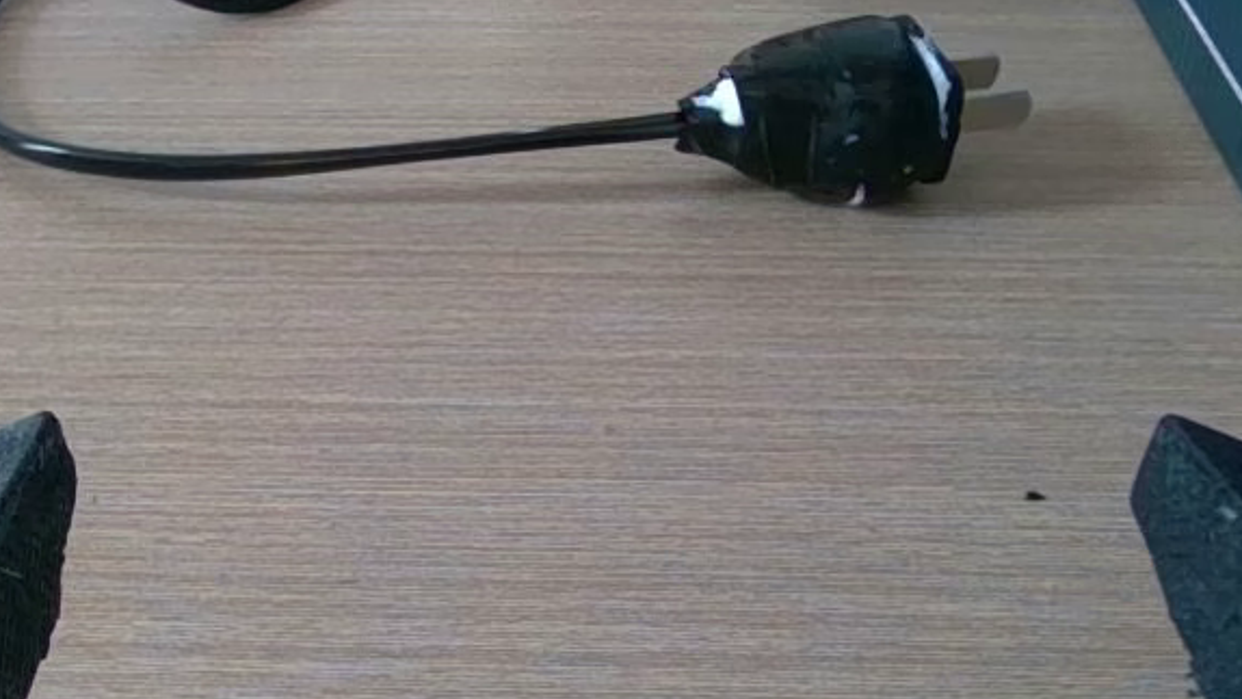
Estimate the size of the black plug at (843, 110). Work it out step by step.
Physical size ≈ 5.9 cm
Edge pixels: (682, 110), (1028, 110)
Apparent size = 1028 - 682 = 346 px
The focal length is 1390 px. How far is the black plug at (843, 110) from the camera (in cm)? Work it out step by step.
Distance from the camera = focal length * physical size / apparent size = 1390 * 5.9 / 346 = 23.7 cm
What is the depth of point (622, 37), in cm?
28.3
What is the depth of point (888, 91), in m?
0.221
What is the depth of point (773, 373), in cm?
20.8
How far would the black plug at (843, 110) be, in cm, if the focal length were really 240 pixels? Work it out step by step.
Distance from the camera = focal length * physical size / apparent size = 240 * 5.9 / 346 = 4.1 cm
